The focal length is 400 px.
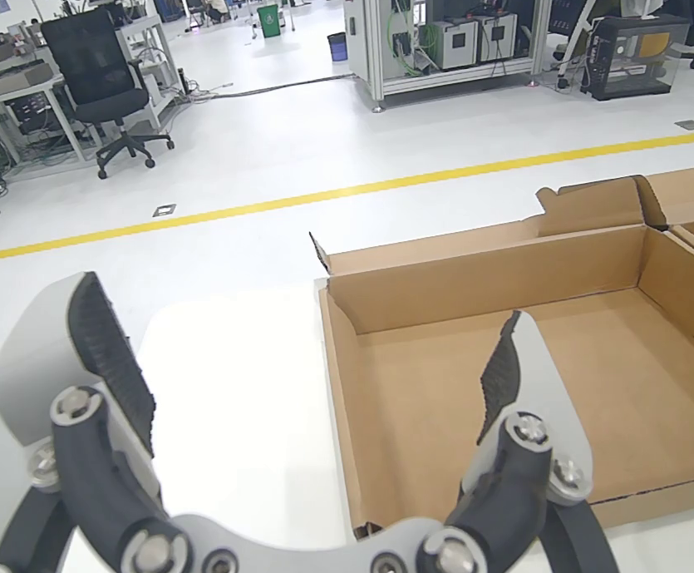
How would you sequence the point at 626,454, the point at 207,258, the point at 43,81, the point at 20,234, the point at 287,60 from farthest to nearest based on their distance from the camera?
the point at 287,60 > the point at 43,81 > the point at 20,234 > the point at 207,258 > the point at 626,454

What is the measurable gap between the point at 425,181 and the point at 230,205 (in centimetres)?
105.6

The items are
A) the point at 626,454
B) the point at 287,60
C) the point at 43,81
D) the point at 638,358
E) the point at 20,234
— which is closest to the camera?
the point at 626,454

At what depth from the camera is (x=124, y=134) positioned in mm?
2733

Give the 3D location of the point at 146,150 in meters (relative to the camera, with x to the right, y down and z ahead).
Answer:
(-1.435, -0.979, 2.709)

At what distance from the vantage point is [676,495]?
0.777ft

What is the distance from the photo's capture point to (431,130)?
258.7 centimetres

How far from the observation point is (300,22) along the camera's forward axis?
17.688 ft

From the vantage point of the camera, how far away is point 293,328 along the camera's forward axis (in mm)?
438

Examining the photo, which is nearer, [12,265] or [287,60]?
[12,265]

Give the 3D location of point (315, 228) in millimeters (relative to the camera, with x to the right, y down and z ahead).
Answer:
(-151, -277, 1901)

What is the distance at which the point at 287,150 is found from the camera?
260.2 cm

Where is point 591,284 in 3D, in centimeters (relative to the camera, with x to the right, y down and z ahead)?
(24.2, -0.2, 41.5)

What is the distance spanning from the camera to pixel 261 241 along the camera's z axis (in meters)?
1.870

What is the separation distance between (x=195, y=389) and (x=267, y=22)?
243.80 inches

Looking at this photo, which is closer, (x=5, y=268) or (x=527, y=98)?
(x=5, y=268)

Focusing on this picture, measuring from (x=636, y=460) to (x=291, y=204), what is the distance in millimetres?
1960

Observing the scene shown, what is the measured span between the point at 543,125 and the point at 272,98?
220.0 cm

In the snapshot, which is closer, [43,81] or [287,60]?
[43,81]

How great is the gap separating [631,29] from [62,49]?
3679 mm

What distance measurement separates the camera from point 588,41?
268.8cm

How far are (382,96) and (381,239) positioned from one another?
157.0 cm

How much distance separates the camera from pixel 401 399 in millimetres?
344
